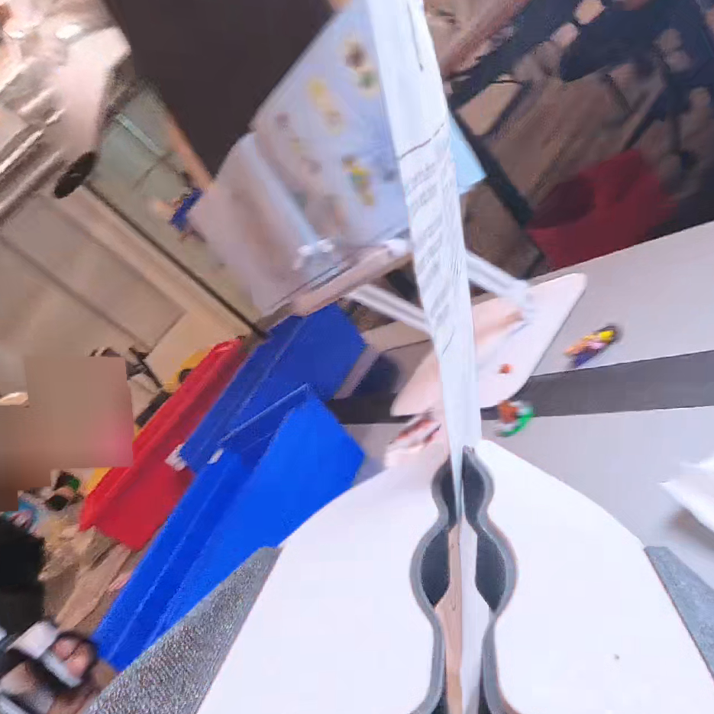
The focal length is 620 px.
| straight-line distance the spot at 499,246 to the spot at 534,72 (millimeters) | 2139 |
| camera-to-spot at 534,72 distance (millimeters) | 4845 |
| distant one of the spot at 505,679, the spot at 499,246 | spot at 499,246 |
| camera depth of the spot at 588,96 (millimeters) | 4072 |
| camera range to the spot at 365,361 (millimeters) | 962 |
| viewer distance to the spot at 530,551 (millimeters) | 87 |
